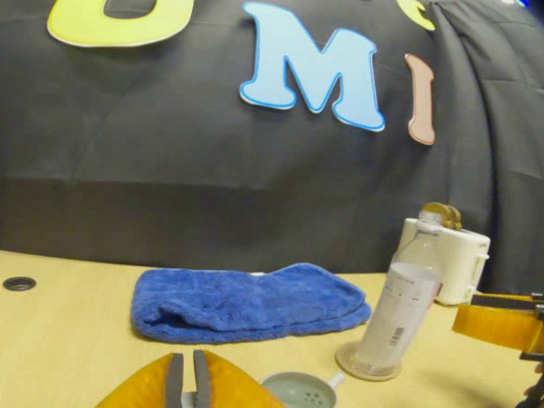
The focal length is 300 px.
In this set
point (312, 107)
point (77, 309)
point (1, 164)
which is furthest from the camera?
point (312, 107)

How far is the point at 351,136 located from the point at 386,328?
515 mm

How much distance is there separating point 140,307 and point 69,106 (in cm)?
43.9

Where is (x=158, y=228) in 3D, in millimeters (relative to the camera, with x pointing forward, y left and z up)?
(535, 219, -53)

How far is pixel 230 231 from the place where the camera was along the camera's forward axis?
23.45 inches

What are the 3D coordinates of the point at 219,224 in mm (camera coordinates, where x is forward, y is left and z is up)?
(583, 105, -47)

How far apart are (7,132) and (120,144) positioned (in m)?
0.24

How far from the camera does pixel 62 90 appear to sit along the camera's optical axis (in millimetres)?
415

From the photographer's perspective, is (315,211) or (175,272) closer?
(175,272)

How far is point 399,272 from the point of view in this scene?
0.945 ft

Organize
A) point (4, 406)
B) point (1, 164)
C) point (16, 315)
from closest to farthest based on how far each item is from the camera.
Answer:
point (4, 406)
point (16, 315)
point (1, 164)

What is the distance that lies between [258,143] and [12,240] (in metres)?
0.57

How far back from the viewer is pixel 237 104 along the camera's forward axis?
56.3cm

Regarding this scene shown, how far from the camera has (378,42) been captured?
2.306ft

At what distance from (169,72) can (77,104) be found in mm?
195

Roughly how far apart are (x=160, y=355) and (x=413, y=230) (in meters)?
0.63

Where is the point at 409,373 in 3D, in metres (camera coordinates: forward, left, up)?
(0.296, -0.204, -0.236)

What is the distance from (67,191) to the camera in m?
0.45

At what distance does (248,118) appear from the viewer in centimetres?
57.5

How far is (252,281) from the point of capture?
47.5cm

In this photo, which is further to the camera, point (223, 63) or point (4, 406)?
point (223, 63)

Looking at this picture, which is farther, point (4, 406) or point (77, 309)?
point (77, 309)

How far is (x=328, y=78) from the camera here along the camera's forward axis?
2.084ft
